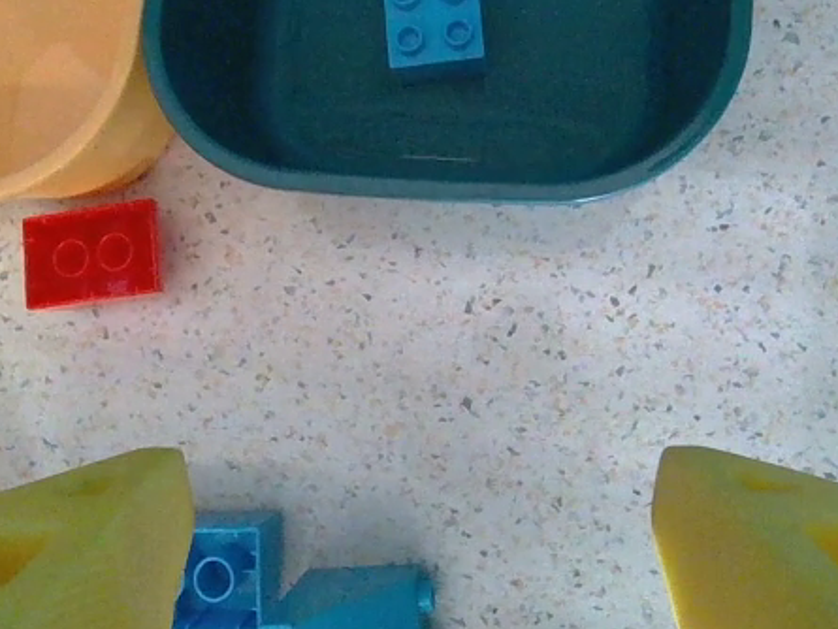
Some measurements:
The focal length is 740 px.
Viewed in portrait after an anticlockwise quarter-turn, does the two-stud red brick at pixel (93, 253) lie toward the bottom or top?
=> Bottom.
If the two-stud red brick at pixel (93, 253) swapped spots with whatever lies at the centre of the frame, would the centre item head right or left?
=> Left.
